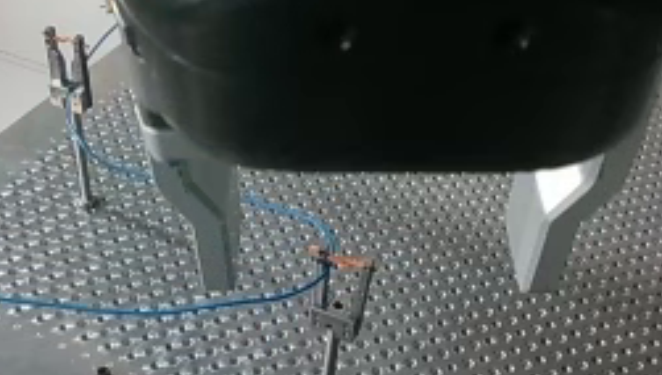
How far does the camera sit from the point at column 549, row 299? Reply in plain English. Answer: I'd estimate 67.4 cm.
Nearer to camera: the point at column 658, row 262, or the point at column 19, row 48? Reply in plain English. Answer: The point at column 658, row 262, it seems.
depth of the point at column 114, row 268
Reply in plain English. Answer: About 65.8 cm from the camera.
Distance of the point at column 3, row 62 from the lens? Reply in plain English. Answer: Roughly 211.4 cm.
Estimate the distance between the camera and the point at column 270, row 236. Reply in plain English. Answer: It's 70.5 cm away.
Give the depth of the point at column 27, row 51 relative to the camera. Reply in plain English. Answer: Somewhere near 206.7 cm.
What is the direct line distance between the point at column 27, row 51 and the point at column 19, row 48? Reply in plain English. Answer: About 2.5 cm, straight-line.
